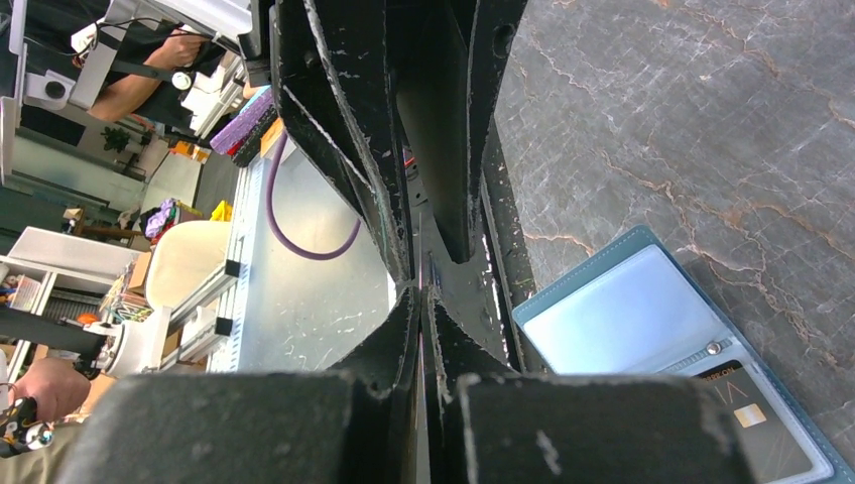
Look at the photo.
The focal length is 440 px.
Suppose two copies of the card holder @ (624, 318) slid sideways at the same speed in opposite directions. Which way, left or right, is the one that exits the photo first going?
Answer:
Right
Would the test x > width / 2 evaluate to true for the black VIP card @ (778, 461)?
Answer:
Yes
